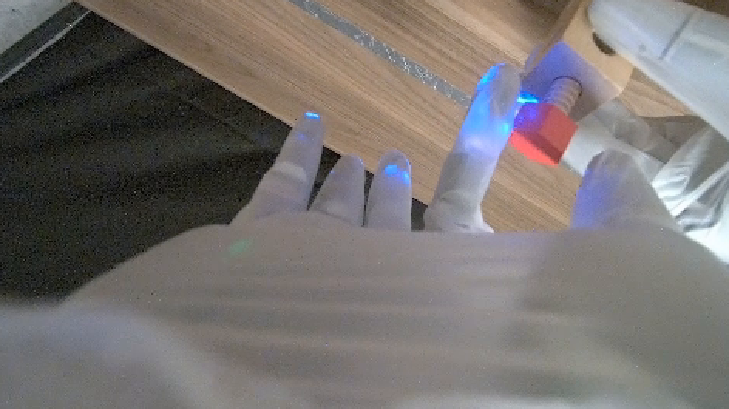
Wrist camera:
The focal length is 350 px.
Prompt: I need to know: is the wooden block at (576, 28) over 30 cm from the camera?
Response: No

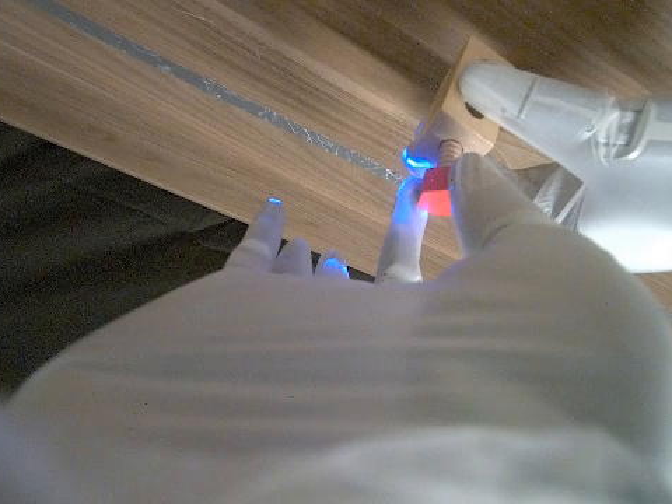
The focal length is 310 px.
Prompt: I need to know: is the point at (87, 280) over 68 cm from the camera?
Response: No

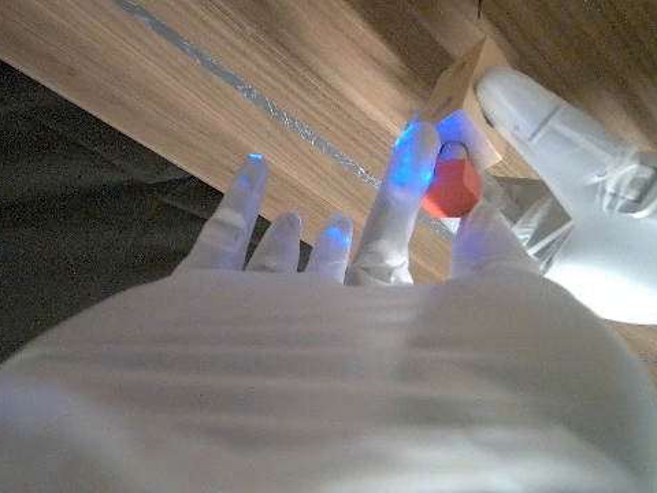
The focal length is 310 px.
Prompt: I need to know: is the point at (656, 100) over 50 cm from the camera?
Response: No

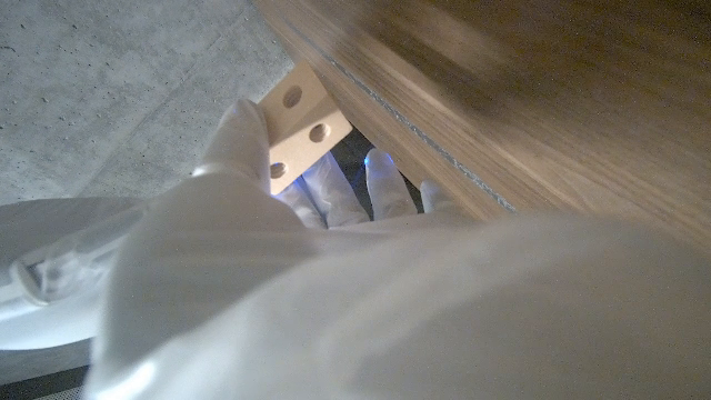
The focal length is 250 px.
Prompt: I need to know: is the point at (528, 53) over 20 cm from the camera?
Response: No

